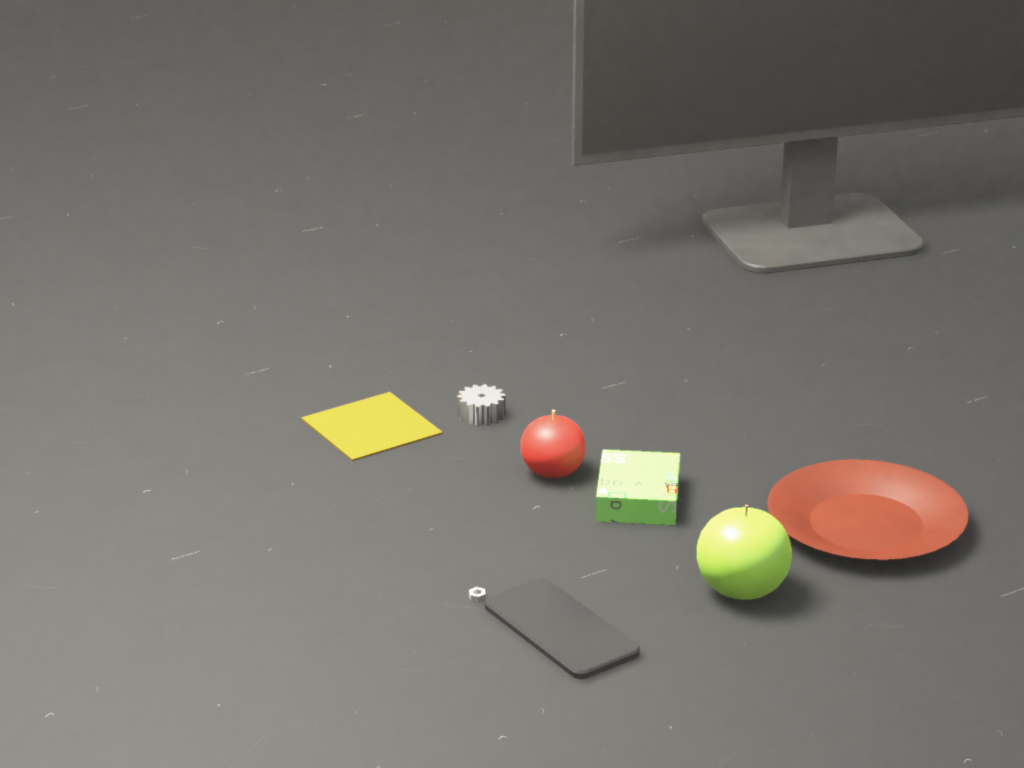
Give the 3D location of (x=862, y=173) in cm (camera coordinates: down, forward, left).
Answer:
(-25.6, 299.7, -42.6)

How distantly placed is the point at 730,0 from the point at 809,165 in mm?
234

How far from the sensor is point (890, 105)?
9.110 ft

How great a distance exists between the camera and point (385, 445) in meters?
2.375

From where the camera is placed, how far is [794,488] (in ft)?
7.472

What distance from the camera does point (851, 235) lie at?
2805 millimetres

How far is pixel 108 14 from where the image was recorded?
3526mm

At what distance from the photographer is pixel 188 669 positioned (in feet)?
6.680

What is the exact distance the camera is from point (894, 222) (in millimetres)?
2838

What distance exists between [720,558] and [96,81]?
1.497 meters

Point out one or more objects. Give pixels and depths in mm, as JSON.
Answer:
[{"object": "box", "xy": [638, 487], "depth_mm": 2252}, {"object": "phone", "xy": [562, 628], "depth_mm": 2077}]

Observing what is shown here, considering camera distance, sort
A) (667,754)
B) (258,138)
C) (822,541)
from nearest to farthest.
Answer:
(667,754) < (822,541) < (258,138)

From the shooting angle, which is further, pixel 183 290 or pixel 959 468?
pixel 183 290

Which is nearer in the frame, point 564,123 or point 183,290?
point 183,290

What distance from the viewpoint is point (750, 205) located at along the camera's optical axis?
9.457 ft

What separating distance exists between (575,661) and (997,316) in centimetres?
82.2

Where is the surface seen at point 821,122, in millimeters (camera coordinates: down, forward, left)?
(-293, 2761, -347)

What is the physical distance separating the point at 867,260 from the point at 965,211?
196 millimetres
